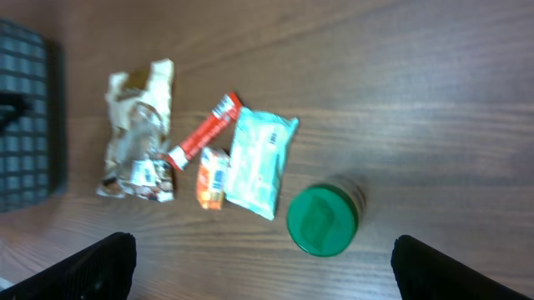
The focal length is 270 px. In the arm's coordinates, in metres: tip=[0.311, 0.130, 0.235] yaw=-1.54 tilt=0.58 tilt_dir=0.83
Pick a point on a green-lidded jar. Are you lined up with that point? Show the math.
Green-lidded jar: at (327, 207)
Spot straight below the gripper: (354, 172)
Gap right in the image ~ -0.012 m
Gap up in the image ~ -0.024 m
Image right, in the arm's axes = (cos(yaw), sin(yaw)) = (cos(-1.54), sin(-1.54)) = (0.031, -1.000)
Image up, in the arm's axes = (-sin(yaw), cos(yaw)) = (1.000, 0.031)
Move = gap right * image right + gap up * image up = -0.012 * (0.031, -1.000) + (-0.024) * (1.000, 0.031) = (-0.024, 0.011) m
Target = tip + move = (0.311, 0.130) + (-0.024, 0.011) = (0.287, 0.141) m
Distance to move = sqrt((-0.024)**2 + 0.011**2) = 0.026 m
Lined up (within 0.02 m)? 0.026 >= 0.02, so no
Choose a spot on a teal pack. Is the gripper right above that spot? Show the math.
Teal pack: at (264, 130)
Spot straight below the gripper: (354, 172)
Gap right in the image ~ -0.109 m
Gap up in the image ~ 0.049 m
Image right, in the arm's axes = (cos(yaw), sin(yaw)) = (cos(-1.54), sin(-1.54)) = (0.031, -1.000)
Image up, in the arm's axes = (-sin(yaw), cos(yaw)) = (1.000, 0.031)
Move = gap right * image right + gap up * image up = -0.109 * (0.031, -1.000) + 0.049 * (1.000, 0.031) = (0.046, 0.111) m
Target = tip + move = (0.311, 0.130) + (0.046, 0.111) = (0.357, 0.241) m
Distance to move = sqrt(0.046**2 + 0.111**2) = 0.120 m
Lined up (within 0.02 m)? 0.120 >= 0.02, so no
